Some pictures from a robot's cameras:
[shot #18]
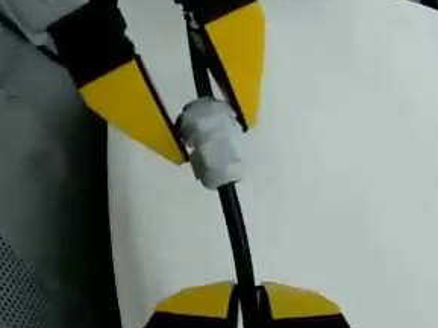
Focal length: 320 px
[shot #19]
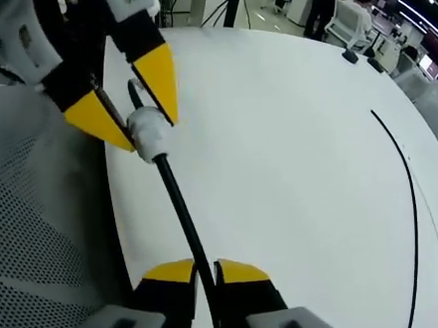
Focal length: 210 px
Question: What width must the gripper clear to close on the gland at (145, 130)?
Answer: Around 2.2 cm across.

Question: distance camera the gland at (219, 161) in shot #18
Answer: Roughly 10.7 cm.

